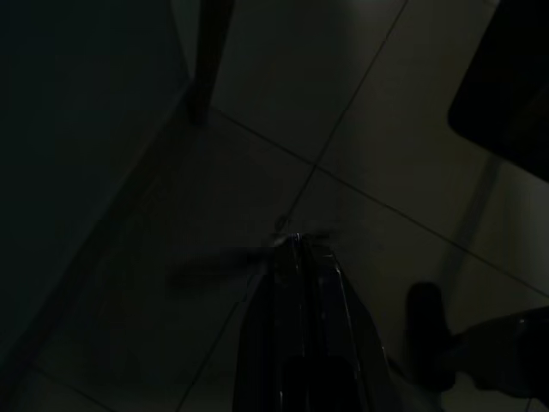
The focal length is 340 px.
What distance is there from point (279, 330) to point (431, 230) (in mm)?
705

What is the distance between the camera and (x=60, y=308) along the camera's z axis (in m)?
0.608

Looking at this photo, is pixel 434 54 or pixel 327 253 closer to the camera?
pixel 327 253

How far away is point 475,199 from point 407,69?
12.88 inches

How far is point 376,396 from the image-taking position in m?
0.063

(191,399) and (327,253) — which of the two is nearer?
(327,253)

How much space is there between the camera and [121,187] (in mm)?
649

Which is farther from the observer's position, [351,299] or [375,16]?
[375,16]

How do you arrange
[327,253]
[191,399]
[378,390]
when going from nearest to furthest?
[378,390] < [327,253] < [191,399]

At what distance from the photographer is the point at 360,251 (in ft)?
2.228

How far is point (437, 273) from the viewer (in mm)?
685

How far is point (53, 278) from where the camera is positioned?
554mm

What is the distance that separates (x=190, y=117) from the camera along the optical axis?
2.342 feet

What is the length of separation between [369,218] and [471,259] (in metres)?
0.230

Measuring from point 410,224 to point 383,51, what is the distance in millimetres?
404

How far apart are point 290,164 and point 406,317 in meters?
0.376

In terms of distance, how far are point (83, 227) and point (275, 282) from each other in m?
0.596

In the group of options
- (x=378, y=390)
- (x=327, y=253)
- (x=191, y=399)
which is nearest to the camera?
(x=378, y=390)

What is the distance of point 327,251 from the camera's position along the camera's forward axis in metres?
0.096

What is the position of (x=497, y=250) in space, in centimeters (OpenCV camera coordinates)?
(46.7, 9.1, 71.1)

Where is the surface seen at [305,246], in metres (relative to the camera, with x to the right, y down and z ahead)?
(0.009, 0.012, 0.102)

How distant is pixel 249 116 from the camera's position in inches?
28.52

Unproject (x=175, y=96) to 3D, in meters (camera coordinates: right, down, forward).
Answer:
(-0.189, -0.209, 0.647)
